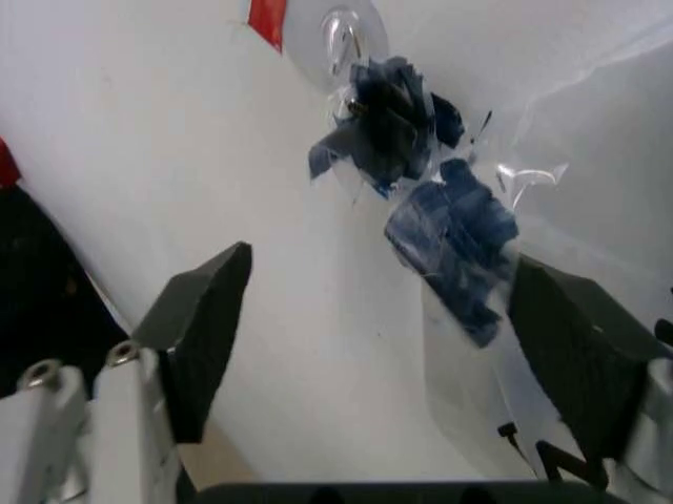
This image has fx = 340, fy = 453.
The camera's distance to the spot at pixel <312, 308> comes out to 12.4in.
From the camera's viewpoint, the closer of the spot at pixel <101, 197> and the spot at pixel <124, 108> is the spot at pixel <124, 108>.
The spot at pixel <162, 182> lies at roughly 14.9in from the camera.
